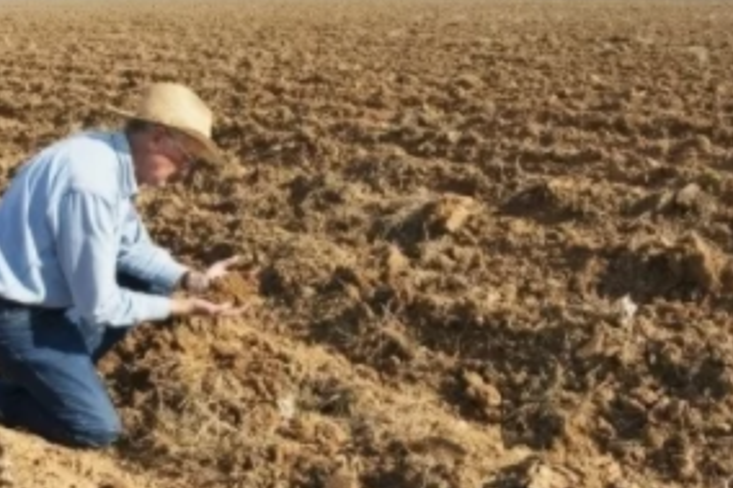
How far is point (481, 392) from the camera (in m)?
4.54
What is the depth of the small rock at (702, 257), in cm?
522.7
